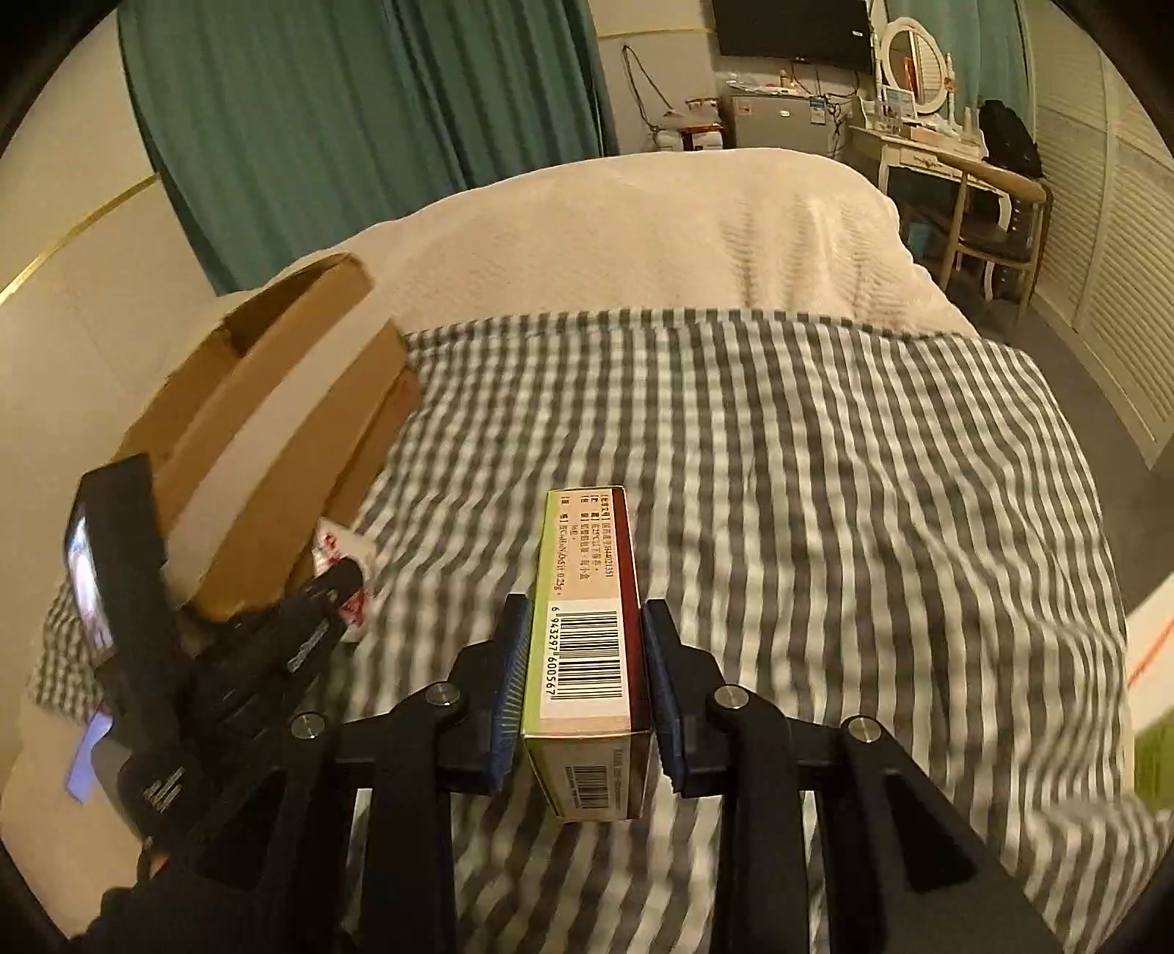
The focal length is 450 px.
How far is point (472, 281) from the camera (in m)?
0.432
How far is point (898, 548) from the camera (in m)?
0.201
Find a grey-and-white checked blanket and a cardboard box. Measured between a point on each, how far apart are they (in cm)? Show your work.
Grey-and-white checked blanket: at (862, 514), depth ~ 22.2 cm
Cardboard box: at (585, 710), depth ~ 8.2 cm
Offset across the image ~ 15.8 cm
Depth offset = 22.2 - 8.2 = 14.0 cm
Total distance = sqrt(offset across the image**2 + depth offset**2) = sqrt(15.8**2 + 14.0**2) = 21.1 cm
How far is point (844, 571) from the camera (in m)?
0.208
